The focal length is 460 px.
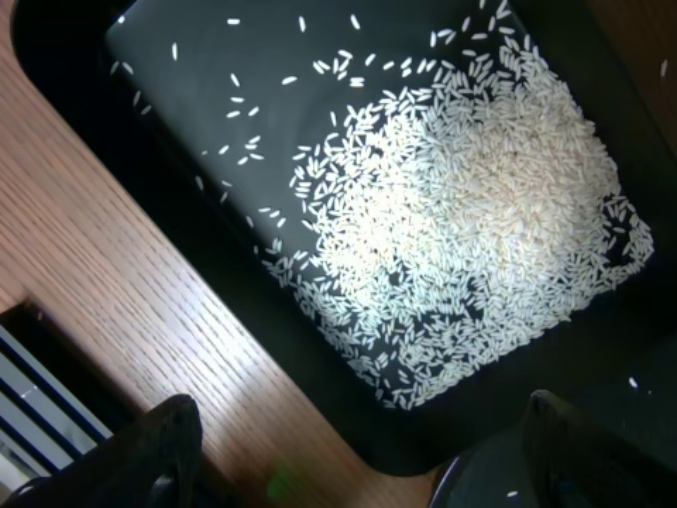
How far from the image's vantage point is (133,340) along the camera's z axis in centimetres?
26.3

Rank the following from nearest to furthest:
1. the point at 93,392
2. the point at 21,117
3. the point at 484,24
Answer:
the point at 484,24 < the point at 21,117 < the point at 93,392

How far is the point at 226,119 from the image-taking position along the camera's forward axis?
0.735 feet

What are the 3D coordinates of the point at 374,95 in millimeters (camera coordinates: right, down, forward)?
(17, -74, 213)

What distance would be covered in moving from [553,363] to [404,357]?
7.7 centimetres

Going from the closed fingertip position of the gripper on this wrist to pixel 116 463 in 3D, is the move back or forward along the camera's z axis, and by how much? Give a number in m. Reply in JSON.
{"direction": "back", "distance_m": 0.025}

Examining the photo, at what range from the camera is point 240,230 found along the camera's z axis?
0.239 metres

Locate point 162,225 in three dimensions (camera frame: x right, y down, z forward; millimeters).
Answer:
(-77, -13, 206)

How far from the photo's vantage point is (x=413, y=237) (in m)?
0.230

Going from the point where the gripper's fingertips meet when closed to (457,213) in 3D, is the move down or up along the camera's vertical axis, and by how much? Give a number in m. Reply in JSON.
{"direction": "up", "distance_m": 0.054}

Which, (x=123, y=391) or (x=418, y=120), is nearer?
(x=418, y=120)

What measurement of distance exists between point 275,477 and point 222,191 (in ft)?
0.583

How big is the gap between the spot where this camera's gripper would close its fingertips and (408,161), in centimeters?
15.0

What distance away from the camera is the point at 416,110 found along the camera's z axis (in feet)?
0.698

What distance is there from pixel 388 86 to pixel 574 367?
0.539ft

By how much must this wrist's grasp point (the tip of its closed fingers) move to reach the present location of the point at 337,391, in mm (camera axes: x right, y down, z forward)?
(-4, 38, 147)

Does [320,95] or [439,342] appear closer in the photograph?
[320,95]

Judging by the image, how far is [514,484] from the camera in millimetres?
262

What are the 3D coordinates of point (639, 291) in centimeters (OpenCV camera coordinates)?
(15.4, 1.9, 22.5)

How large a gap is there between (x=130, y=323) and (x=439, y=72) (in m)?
0.210

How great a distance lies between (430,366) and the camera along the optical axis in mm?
250

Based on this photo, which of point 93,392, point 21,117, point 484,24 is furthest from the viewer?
point 93,392

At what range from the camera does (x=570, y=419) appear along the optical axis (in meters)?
0.076

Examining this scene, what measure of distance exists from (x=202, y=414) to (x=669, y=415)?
266 mm

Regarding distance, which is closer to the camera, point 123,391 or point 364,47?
point 364,47

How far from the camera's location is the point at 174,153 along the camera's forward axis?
0.231m

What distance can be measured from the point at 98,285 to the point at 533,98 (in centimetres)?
24.3
